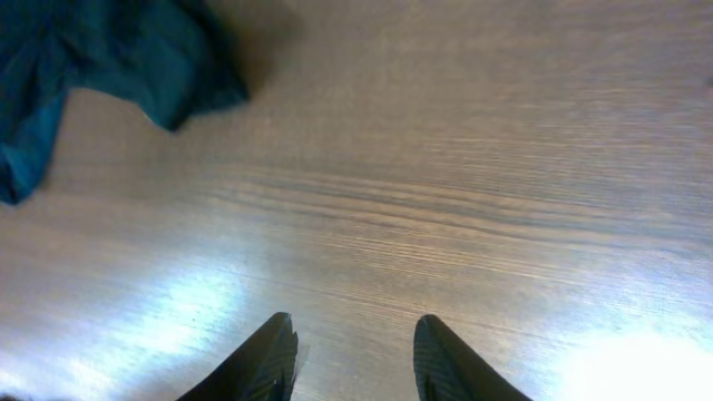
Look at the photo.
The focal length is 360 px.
- more distant: the point at <671, 233> or the point at <191, 217>: the point at <191, 217>
- farther target (the point at <253, 208>, the point at <552, 381>): the point at <253, 208>
- depth to the point at <174, 246>: 0.38 m
- the point at <80, 124> z-depth: 0.43 m
- viewer distance to the point at <393, 36>: 0.28 m
- measured distance the point at <174, 246> to the point at <80, 124>: 0.20 m
